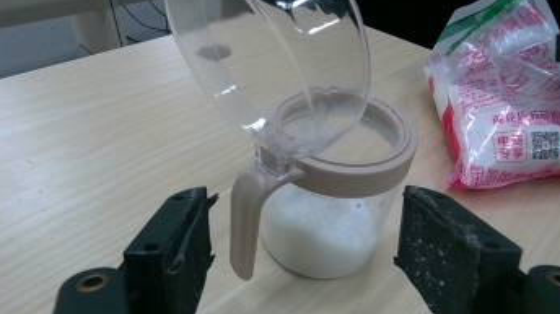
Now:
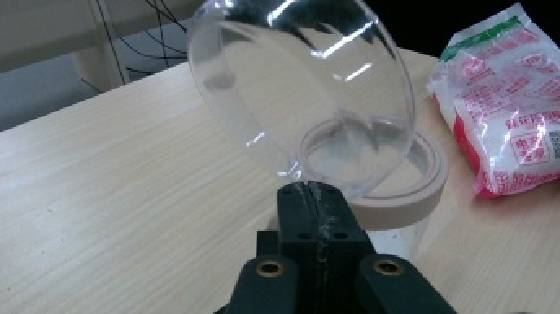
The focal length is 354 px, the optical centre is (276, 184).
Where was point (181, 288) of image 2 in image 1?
hidden
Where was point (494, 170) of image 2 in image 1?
[471, 162]
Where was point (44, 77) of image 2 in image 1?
[42, 38]
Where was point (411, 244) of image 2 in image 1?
[376, 217]
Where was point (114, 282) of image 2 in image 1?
[87, 234]
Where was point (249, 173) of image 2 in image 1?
[233, 144]
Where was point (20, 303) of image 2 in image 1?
out of view
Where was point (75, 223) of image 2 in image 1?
[54, 176]
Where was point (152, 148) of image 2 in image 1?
[139, 112]
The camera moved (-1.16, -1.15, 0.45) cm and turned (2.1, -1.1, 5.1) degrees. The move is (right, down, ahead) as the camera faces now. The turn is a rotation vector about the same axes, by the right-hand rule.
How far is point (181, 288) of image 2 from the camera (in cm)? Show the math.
Same point in image 1: hidden, so can't triangulate
Depth by eye ~ 22.6 cm
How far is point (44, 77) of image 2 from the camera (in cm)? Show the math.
Same point in image 1: (42, 38)
Lens distortion: small
Without the rotation = (42, 38) rotated by (-2.1, 1.1, -5.1) degrees = (43, 75)
Disparity in y = 75 - 77 = -2 px, too small to triangulate
Depth by eye ~ 196.9 cm
